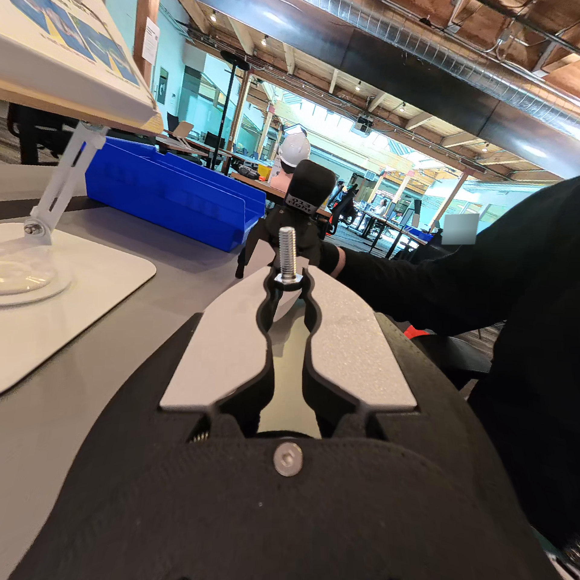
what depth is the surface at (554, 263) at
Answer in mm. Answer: That's 284 mm.
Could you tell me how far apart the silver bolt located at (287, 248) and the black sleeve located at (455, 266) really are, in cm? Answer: Roughly 40.4 cm.
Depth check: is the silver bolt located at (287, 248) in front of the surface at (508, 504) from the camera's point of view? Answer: nope
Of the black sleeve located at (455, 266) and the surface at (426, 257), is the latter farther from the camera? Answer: yep
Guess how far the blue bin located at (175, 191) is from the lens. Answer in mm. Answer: It's 405 mm away.
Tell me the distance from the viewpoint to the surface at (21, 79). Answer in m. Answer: I'd estimate 0.132 m.
